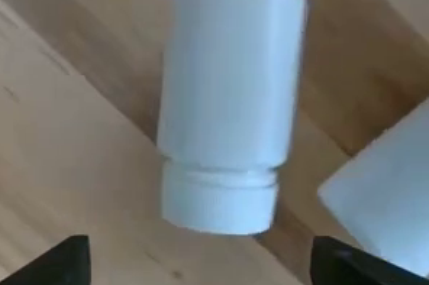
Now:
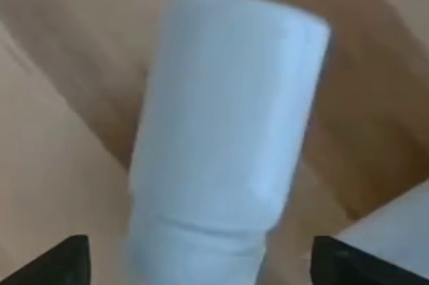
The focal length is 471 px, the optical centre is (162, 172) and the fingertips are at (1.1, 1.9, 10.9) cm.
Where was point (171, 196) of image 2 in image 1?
[194, 148]
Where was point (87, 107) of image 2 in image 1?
[116, 94]
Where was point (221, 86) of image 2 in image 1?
[224, 53]
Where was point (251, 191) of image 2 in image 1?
[259, 136]
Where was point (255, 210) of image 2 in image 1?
[264, 151]
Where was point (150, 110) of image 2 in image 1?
[168, 85]
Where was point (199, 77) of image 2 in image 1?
[206, 48]
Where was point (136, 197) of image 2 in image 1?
[165, 156]
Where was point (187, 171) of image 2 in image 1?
[206, 125]
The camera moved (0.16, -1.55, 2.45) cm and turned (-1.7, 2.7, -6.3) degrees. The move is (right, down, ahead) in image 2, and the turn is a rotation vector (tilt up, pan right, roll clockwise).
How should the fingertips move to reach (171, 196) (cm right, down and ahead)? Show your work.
Same point in image 1: (194, 148)
Lens distortion: small
Without the rotation = (194, 148) rotated by (1.7, -2.7, 6.3) degrees = (175, 136)
Shift in y = 136 - 196 = -60 px
Pixels from centre = 136 - 172 = -36 px
Depth = (focal length · move down - pixels from centre · move ahead) / shift = (471 · (-1.55) - (-36) · 2.45) / (-60) = (-730.05 - (-88.2)) / (-60) = -641.85 / (-60) = 10.7 cm
Right of the camera = (x - centre x) · depth / focal length = (171 - 162) · 10.7 / 471 = 0.2 cm
Down from the camera = (y - centre y) · depth / focal length = (196 - 172) · 10.7 / 471 = 0.5 cm
From the fingertips = (right, down, depth) - fingertips = (0.2, 0.5, 10.7) - (1.1, 1.9, 10.9) = (-0.9, -1.4, -0.2) cm
Between the fingers? maybe
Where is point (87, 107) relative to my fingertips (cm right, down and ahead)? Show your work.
Same point in image 1: (116, 94)
Lens distortion: small
Without the rotation = (116, 94) rotated by (1.7, -2.7, 6.3) degrees = (103, 73)
Shift in y = 73 - 107 = -34 px
Pixels from centre = 73 - 172 = -99 px
Depth = (focal length · move down - pixels from centre · move ahead) / shift = (471 · (-1.55) - (-99) · 2.45) / (-34) = (-730.05 - (-242.55)) / (-34) = -487.5 / (-34) = 14.3 cm
Right of the camera = (x - centre x) · depth / focal length = (87 - 162) · 14.3 / 471 = -2.3 cm
Down from the camera = (y - centre y) · depth / focal length = (107 - 172) · 14.3 / 471 = -2.0 cm
From the fingertips = (right, down, depth) - fingertips = (-2.3, -2.0, 14.3) - (1.1, 1.9, 10.9) = (-3.4, -3.9, 3.4) cm
Between the fingers? no
